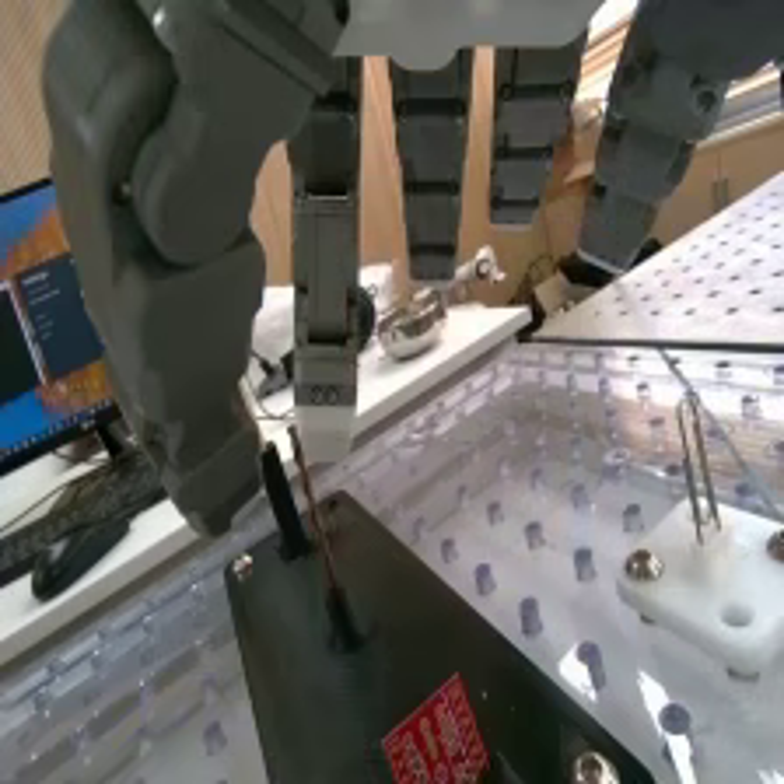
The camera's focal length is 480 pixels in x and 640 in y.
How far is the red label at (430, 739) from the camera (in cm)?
10.0
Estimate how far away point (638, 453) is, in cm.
19.8
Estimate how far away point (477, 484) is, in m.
0.230
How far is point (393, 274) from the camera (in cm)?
116.0
